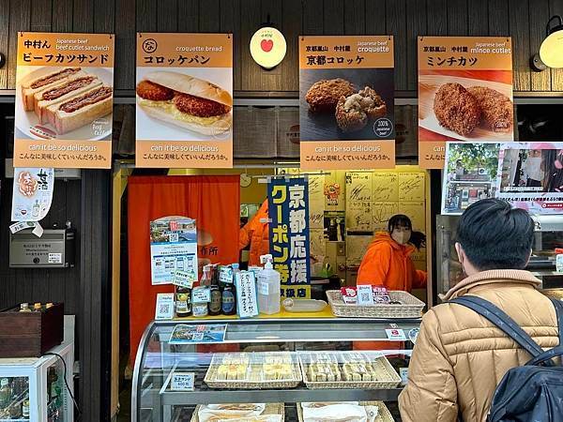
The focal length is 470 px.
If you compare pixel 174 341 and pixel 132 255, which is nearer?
pixel 174 341

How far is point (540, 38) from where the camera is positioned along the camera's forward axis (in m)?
3.61

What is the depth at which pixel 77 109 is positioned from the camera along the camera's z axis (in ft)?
11.2

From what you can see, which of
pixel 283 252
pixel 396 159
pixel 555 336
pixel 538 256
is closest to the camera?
pixel 555 336

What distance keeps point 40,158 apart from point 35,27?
1.00 metres

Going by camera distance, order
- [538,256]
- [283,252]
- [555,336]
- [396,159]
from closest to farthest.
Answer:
1. [555,336]
2. [538,256]
3. [396,159]
4. [283,252]

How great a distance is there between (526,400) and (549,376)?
10 centimetres

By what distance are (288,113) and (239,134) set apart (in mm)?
426

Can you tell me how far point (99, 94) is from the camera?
344 centimetres

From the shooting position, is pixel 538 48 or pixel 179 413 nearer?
pixel 179 413

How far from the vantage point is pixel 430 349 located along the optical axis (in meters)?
1.66

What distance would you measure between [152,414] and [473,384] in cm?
170

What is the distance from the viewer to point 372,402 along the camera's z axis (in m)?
2.74

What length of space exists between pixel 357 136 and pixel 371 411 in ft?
6.14

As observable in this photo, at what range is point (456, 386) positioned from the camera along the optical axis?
5.37ft

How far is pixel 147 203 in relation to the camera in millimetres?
4449

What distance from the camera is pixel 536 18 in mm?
3613

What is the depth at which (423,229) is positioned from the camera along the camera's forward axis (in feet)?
23.7

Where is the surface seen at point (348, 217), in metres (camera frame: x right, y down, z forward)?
(1.05, 0.10, 7.41)

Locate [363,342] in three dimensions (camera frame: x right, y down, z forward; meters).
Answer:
(0.46, 0.74, 2.66)

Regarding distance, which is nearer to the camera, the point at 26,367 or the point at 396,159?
the point at 26,367

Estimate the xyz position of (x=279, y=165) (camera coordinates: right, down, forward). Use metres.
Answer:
(-0.02, -0.42, 4.33)

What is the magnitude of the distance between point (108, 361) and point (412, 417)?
9.92ft
